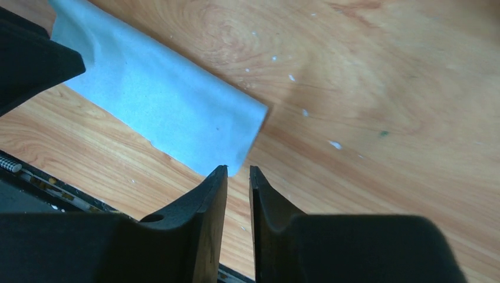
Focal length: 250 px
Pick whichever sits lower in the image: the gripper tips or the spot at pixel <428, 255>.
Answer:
The spot at pixel <428, 255>
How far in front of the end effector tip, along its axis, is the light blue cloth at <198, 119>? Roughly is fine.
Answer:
~3cm
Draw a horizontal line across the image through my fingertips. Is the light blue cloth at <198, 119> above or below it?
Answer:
Above
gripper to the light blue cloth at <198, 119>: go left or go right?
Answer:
Left
